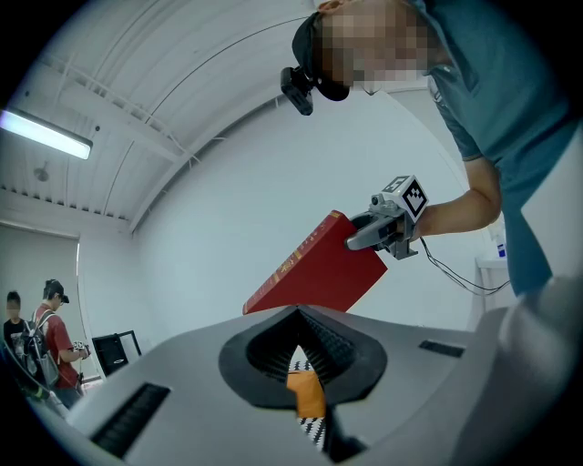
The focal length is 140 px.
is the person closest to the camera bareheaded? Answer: No, they have a cap on
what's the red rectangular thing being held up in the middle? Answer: A book
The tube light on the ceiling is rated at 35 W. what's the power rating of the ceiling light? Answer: The ceiling light is rated at 35 W.
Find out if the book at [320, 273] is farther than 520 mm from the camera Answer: No
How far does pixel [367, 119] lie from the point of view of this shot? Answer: I'd estimate 805 mm.
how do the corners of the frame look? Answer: The corners are dark, with a round fisheye-style vignette.
